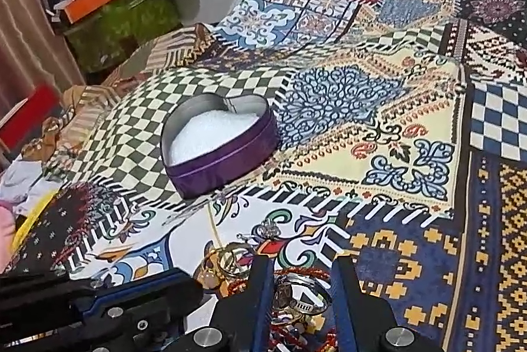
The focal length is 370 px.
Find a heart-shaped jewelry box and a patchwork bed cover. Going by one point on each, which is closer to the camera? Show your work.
Heart-shaped jewelry box: pixel (247, 151), depth ~ 27.6 cm
Patchwork bed cover: pixel (466, 143), depth ~ 22.7 cm
Comparison: 22.7 < 27.6
Closer: patchwork bed cover
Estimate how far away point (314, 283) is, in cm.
16.6
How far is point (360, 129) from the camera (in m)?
0.247
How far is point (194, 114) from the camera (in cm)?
33.0
